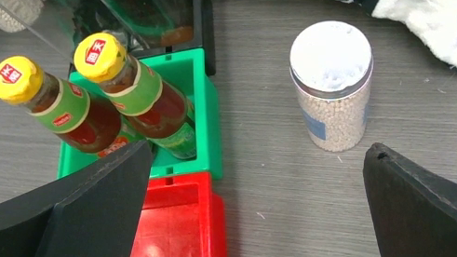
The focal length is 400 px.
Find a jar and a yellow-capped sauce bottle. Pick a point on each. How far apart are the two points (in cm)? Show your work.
Jar: at (330, 48), depth ≈ 28.0 cm
Yellow-capped sauce bottle: at (152, 102), depth ≈ 31.1 cm
Offset in the image plane ≈ 13.8 cm
Depth offset = 31.1 - 28.0 = 3.1 cm
Straight-line distance = √(offset in the image plane² + depth offset²) = √(13.8² + 3.1²) = 14.1 cm
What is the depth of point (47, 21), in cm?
35.3
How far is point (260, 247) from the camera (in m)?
0.382
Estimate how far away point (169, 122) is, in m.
0.338
